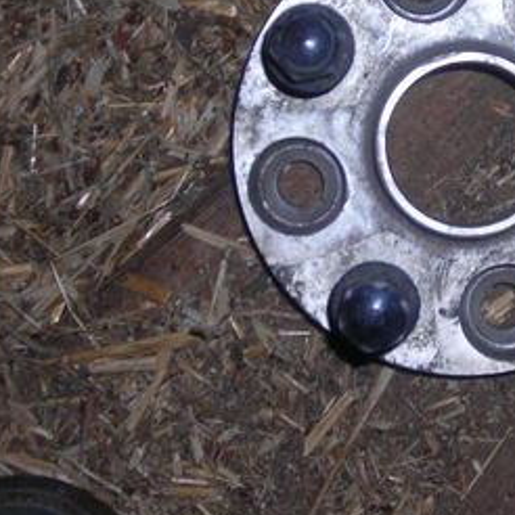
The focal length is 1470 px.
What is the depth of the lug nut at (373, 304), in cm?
42.9
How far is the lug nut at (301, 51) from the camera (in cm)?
42.7
